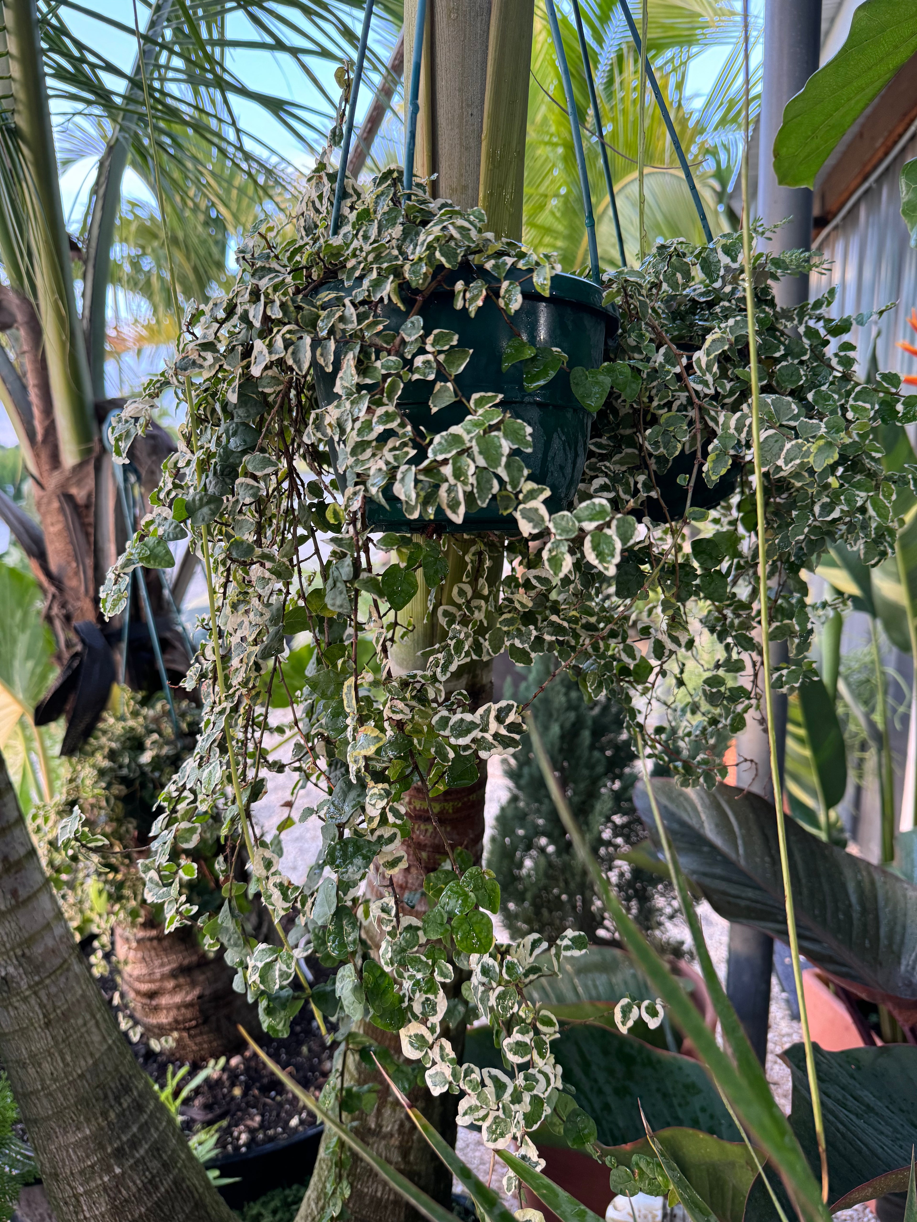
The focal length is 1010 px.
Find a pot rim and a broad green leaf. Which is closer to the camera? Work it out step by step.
Pot rim: at (528, 290), depth ~ 68.2 cm
Broad green leaf: at (624, 1083), depth ~ 110.4 cm
Comparison: 68.2 < 110.4
Closer: pot rim
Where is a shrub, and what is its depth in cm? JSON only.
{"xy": [593, 803], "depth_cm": 212.9}
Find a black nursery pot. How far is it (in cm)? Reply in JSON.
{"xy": [484, 374], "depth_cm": 69.2}
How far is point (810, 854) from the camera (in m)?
1.275
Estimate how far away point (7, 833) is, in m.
0.884
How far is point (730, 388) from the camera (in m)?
0.766
